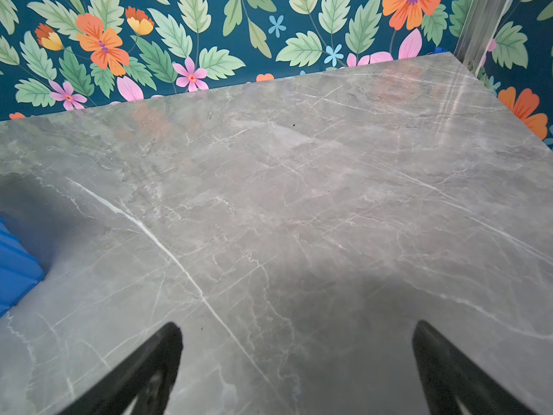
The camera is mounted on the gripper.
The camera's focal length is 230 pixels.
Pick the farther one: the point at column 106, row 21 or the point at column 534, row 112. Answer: the point at column 106, row 21
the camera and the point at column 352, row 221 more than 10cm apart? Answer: yes
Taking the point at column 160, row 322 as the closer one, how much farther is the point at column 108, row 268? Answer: ~3.8cm
